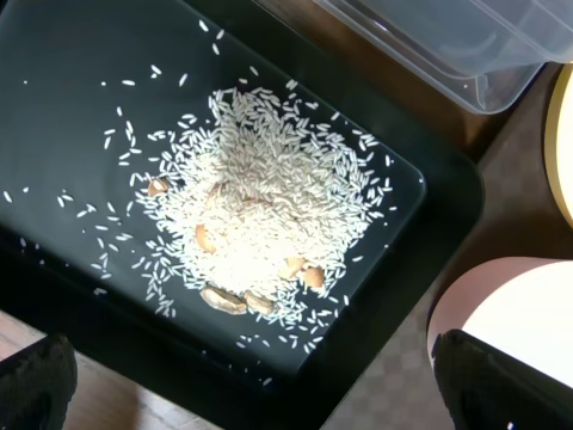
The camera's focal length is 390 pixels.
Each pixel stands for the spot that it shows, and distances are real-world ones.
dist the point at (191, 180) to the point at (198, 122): 3 centimeters
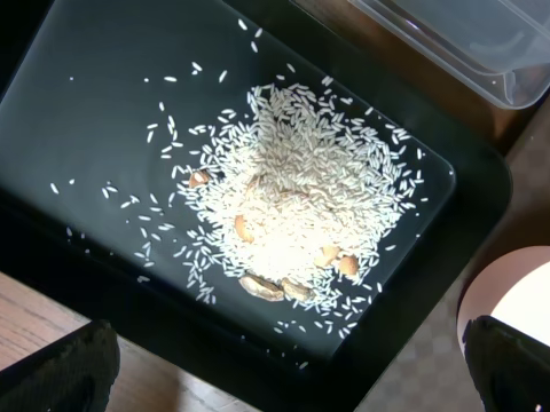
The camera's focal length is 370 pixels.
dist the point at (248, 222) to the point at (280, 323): 7 centimeters
